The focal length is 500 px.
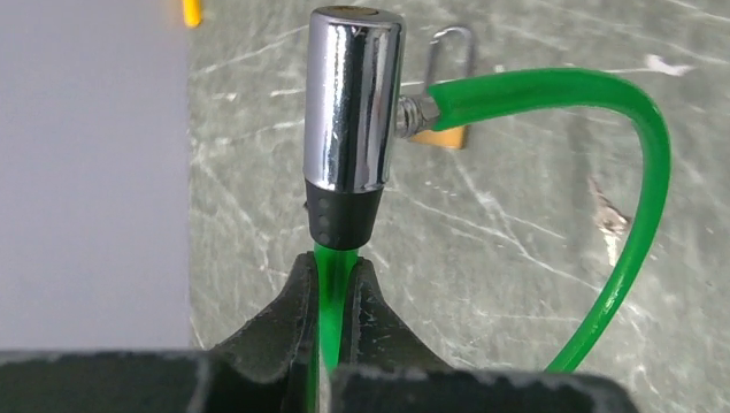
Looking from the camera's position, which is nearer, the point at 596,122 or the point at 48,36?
the point at 596,122

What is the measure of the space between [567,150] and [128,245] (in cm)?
55.1

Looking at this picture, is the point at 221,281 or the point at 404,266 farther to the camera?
the point at 221,281

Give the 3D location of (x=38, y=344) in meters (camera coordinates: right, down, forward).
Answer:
(-0.384, 0.162, 0.576)

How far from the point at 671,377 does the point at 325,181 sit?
1.335 feet

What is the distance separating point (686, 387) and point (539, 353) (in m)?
0.115

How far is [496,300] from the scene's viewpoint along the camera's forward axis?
47.5cm

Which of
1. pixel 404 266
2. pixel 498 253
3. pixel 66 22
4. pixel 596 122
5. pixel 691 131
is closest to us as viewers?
pixel 691 131

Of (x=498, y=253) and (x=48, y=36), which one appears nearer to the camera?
(x=498, y=253)

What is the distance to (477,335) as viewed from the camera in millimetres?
488

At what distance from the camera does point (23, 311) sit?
559mm

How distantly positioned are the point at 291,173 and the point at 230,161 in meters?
0.110

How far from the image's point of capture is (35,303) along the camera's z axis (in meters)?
0.569

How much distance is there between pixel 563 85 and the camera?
156mm

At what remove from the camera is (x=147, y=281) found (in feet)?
2.250

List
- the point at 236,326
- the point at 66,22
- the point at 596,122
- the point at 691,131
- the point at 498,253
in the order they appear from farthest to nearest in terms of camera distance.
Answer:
1. the point at 236,326
2. the point at 66,22
3. the point at 498,253
4. the point at 596,122
5. the point at 691,131

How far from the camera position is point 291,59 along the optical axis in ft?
1.955

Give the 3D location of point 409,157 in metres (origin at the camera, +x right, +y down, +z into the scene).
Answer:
(0.046, -0.051, 0.516)

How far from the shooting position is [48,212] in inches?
22.57

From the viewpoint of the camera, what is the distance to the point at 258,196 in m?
0.641

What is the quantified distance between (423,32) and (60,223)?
1.546 ft

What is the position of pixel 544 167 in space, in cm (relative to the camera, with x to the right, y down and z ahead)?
(16.0, -3.5, 44.3)

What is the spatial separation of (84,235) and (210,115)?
0.728ft
